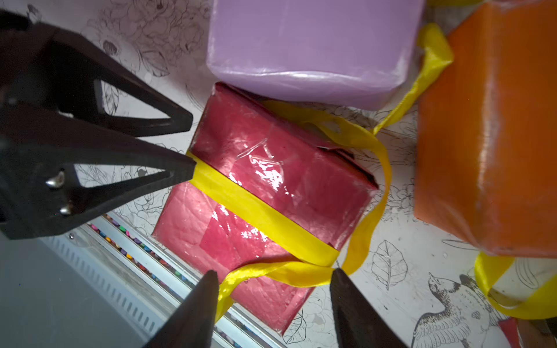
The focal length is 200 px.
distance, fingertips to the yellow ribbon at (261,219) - 5.2 cm
